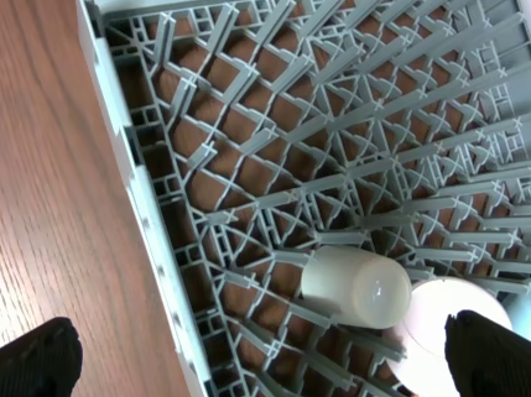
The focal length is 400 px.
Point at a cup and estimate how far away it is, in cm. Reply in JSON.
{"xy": [354, 281], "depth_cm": 32.6}
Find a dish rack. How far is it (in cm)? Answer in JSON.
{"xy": [350, 108], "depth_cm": 44.4}
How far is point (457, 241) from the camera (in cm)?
46.9
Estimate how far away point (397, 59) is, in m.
0.468
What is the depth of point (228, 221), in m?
0.383
